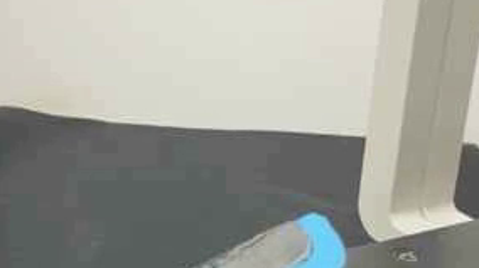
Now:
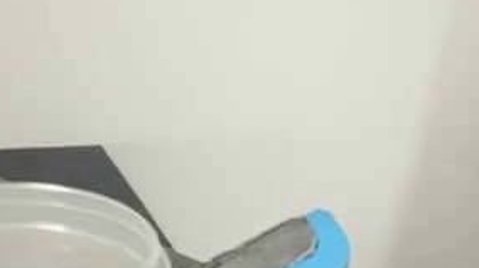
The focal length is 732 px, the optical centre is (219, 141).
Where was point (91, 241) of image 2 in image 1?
out of view
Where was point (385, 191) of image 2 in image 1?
out of view
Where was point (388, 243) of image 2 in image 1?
out of view
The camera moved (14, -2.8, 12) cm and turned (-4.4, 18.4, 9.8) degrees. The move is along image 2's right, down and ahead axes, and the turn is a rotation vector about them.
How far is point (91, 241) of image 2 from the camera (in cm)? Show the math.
Match in image 1: out of view, so can't triangulate
Depth ≈ 17.0 cm
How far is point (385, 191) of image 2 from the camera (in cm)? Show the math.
Match in image 1: out of view, so can't triangulate
Depth ≈ 33.0 cm
